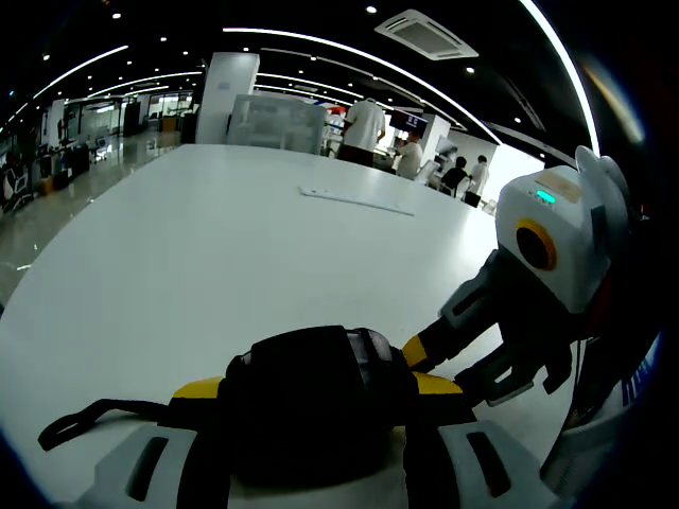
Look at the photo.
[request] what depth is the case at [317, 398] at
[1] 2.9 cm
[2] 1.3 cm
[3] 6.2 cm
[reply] [3]
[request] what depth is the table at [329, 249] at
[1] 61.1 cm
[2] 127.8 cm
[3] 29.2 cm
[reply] [3]
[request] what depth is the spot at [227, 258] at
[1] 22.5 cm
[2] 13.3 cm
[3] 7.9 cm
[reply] [1]
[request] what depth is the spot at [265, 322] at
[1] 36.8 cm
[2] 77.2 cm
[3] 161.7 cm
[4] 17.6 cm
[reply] [4]
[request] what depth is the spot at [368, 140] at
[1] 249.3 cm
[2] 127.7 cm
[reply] [1]
